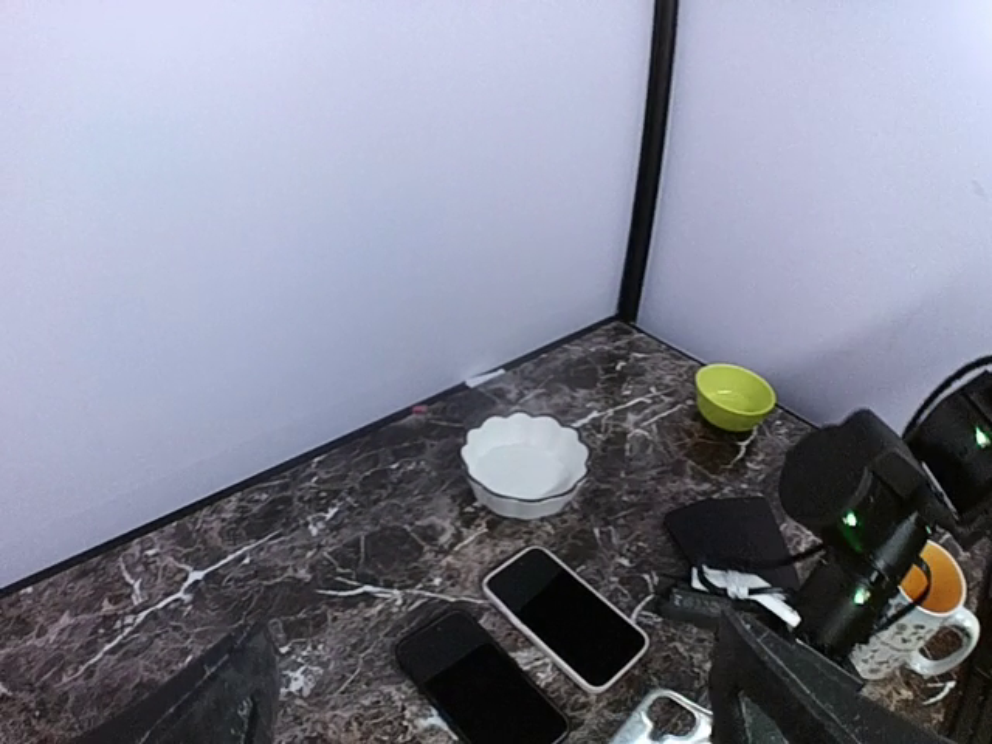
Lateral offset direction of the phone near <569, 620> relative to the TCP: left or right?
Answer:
Should be right.
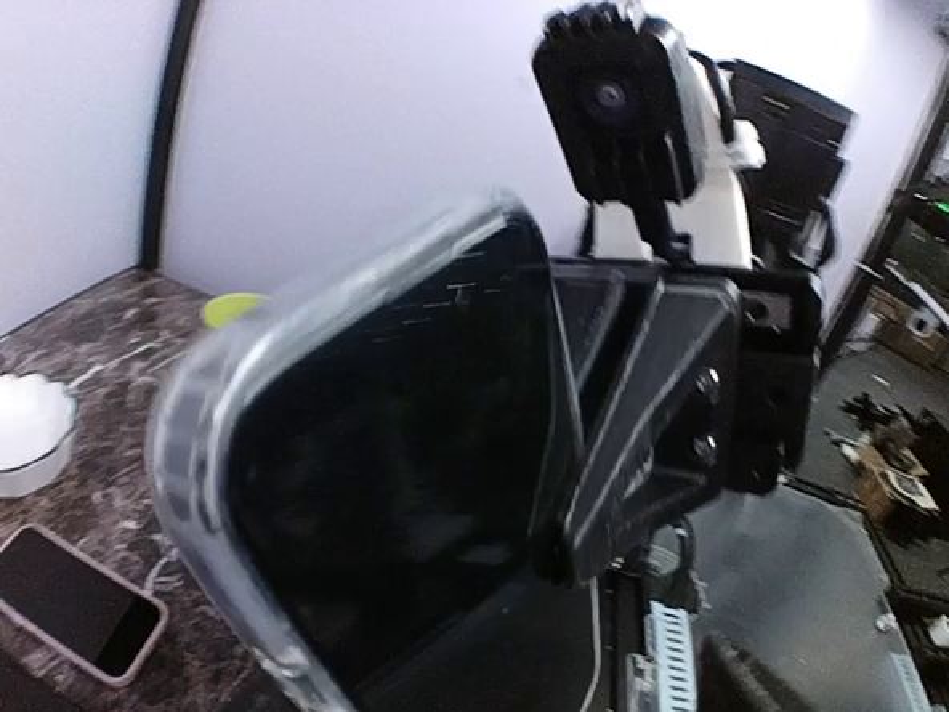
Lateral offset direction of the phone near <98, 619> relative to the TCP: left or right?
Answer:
Should be left.
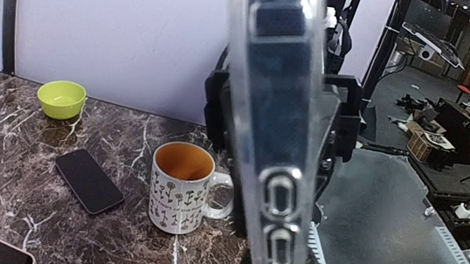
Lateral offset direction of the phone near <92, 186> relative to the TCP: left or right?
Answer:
Should be left.
